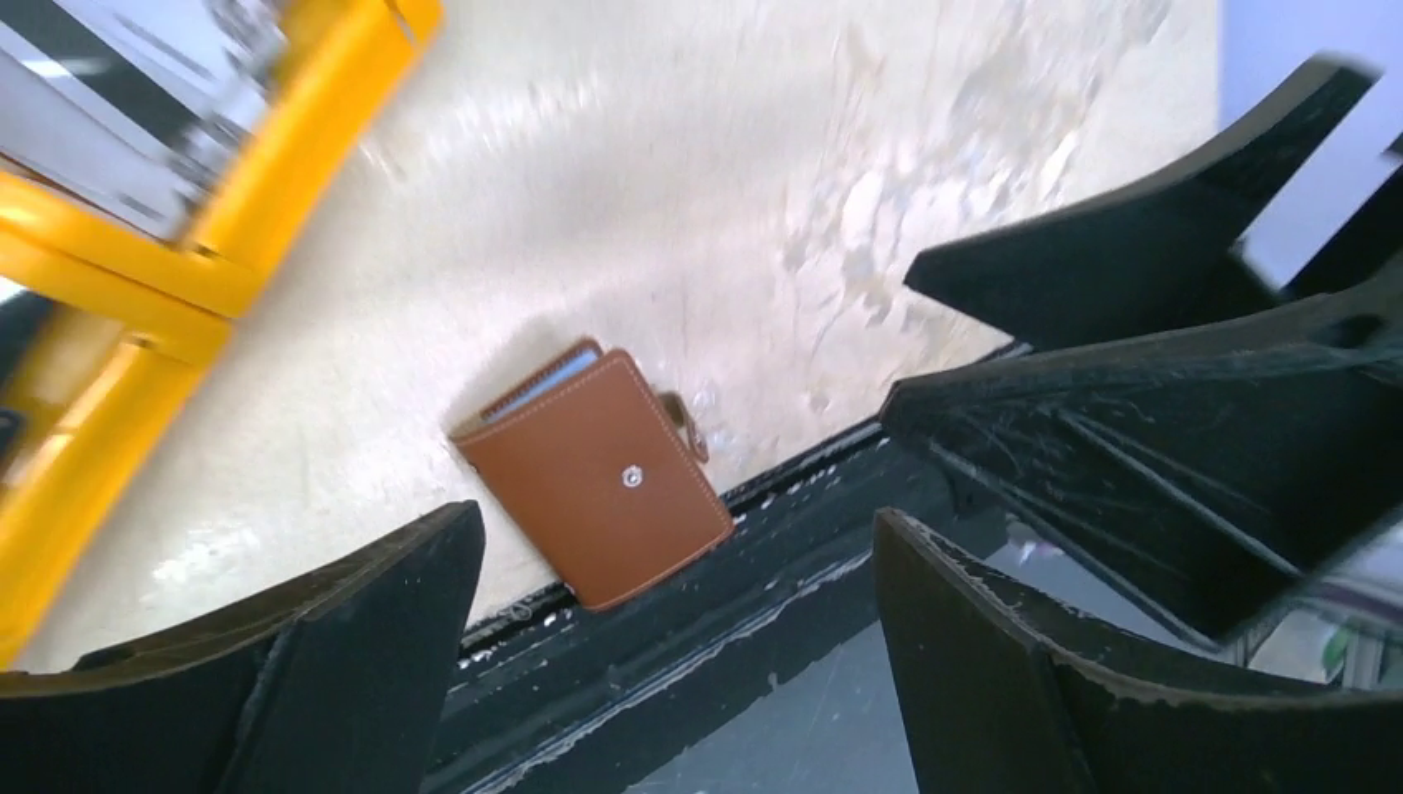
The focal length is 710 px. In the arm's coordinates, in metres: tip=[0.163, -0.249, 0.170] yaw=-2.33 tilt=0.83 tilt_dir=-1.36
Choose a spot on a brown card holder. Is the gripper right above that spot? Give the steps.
Brown card holder: at (581, 462)
Where the gripper would land: (469, 395)
Gap right in the image ≈ 0.035 m
Gap up in the image ≈ -0.026 m
Image right, in the arm's axes = (cos(yaw), sin(yaw)) = (cos(-2.33), sin(-2.33)) = (-0.688, -0.725)
Image up, in the arm's axes = (-sin(yaw), cos(yaw)) = (0.725, -0.688)
Move = gap right × image right + gap up × image up = 0.035 × (-0.688, -0.725) + (-0.026) × (0.725, -0.688) = (-0.043, -0.007) m
New position = tip + move = (0.163, -0.249) + (-0.043, -0.007) = (0.120, -0.256) m
Length of the move = √((-0.043)² + (-0.007)²) = 0.044 m
Lined up (within 0.02 m)? 0.044 ≥ 0.02, so no
